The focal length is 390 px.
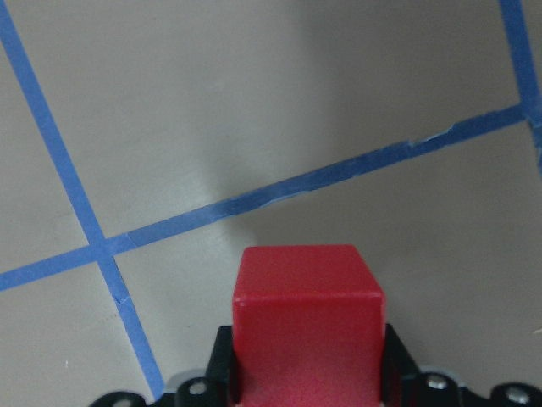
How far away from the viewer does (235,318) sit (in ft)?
0.428

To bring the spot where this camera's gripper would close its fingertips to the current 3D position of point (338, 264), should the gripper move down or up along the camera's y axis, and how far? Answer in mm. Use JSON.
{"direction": "up", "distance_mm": 34}

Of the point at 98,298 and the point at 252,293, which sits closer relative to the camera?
the point at 252,293

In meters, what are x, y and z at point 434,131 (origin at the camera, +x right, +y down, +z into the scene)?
(0.082, -0.037, 0.200)

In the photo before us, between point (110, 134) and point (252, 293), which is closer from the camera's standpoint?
point (252, 293)

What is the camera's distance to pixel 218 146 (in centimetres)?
20.6

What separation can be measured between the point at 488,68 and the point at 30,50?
0.757 ft

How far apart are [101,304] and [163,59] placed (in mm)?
141

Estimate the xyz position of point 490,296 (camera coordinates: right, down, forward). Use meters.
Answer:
(0.119, 0.050, 0.215)

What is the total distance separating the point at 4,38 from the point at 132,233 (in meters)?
0.119

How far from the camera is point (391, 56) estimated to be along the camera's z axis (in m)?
0.194

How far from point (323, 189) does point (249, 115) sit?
0.179 ft

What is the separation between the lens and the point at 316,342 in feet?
0.425

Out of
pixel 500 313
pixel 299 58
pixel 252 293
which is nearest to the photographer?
pixel 252 293

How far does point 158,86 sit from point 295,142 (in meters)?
0.076

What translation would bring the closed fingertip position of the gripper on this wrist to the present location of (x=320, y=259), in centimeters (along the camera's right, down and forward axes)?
(0.7, -3.5, 0.1)

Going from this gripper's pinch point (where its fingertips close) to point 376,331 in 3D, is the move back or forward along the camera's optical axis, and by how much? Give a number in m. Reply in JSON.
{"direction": "back", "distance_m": 0.031}

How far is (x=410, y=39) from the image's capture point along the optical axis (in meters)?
0.192

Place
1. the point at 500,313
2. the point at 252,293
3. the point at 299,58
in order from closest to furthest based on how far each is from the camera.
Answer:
1. the point at 252,293
2. the point at 299,58
3. the point at 500,313

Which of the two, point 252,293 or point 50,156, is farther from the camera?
point 50,156

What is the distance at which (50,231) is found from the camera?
21.9 centimetres

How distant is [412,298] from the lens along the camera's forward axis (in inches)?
8.55

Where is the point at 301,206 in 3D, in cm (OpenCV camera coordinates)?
(1.5, 0.1, 21.0)

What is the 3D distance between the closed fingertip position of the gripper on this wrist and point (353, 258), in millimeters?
41

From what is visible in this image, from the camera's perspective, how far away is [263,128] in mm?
203

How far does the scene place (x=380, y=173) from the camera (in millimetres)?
205

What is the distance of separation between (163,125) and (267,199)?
67 mm
